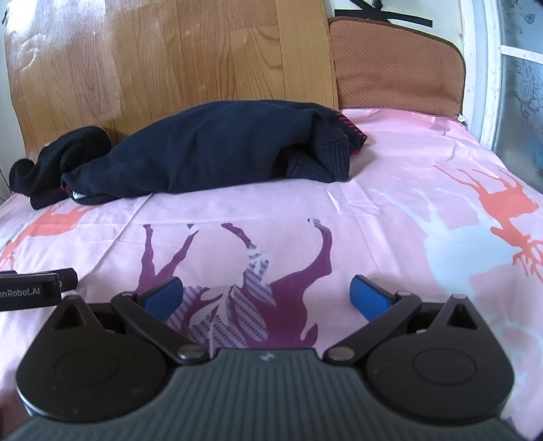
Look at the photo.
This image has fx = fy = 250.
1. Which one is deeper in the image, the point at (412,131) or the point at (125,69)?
the point at (412,131)
